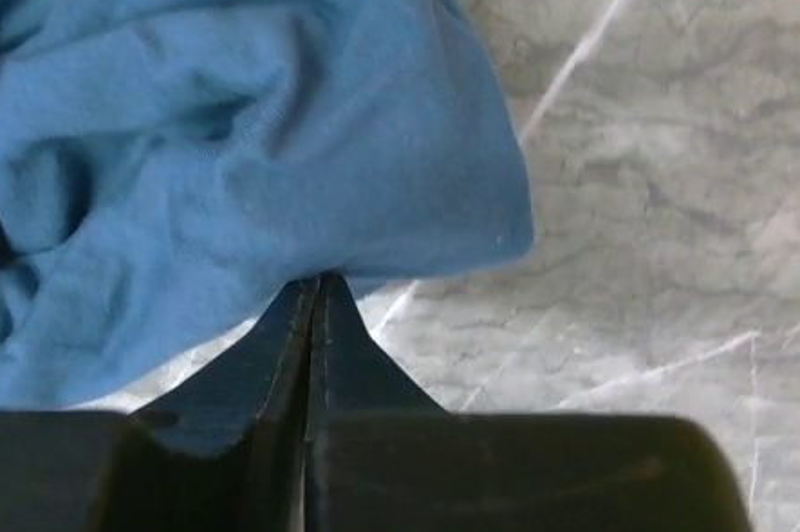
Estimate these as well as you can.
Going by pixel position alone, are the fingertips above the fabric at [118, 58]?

No

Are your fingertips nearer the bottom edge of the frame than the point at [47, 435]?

No

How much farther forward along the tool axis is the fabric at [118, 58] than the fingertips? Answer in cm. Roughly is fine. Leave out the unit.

3

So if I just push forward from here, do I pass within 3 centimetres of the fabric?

No

